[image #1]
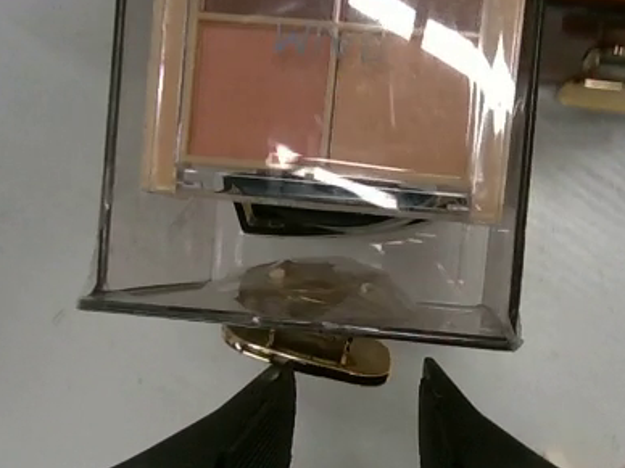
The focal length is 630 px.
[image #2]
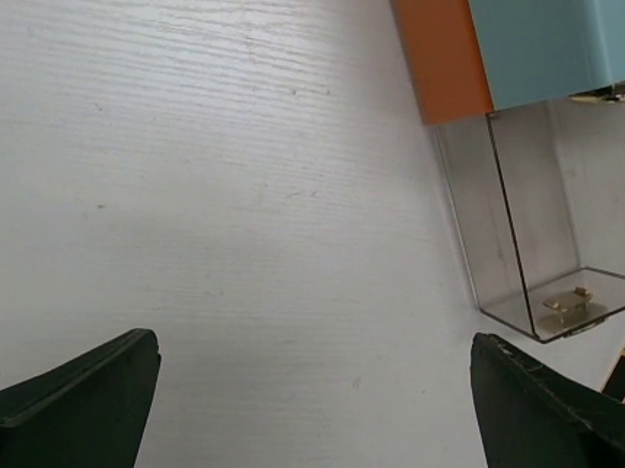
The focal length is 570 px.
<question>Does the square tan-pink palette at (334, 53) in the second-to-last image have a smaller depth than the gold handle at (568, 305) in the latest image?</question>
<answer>yes</answer>
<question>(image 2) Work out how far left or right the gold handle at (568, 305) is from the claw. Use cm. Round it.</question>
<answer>right: 14</answer>
